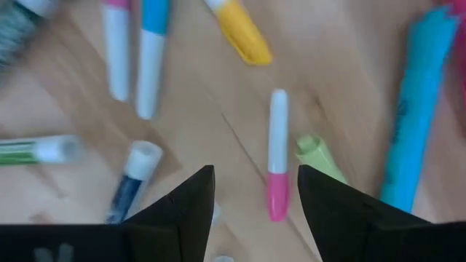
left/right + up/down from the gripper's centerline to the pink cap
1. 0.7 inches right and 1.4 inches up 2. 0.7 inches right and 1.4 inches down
2

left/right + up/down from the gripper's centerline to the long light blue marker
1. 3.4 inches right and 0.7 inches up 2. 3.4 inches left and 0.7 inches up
1

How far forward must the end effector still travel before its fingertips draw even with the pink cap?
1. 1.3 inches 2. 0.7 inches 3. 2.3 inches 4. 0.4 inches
1

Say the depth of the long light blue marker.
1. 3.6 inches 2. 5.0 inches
2

